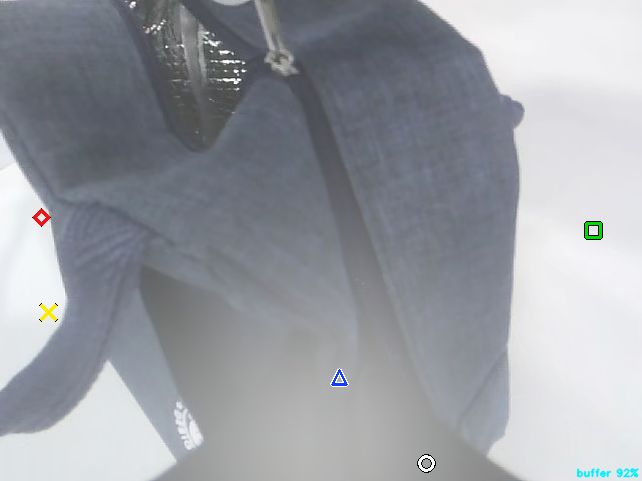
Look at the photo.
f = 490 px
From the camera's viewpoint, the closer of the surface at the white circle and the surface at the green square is the surface at the white circle.
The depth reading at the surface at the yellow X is thirteen inches.
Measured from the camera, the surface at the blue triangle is four inches away.
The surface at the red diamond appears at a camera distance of fifteen inches.
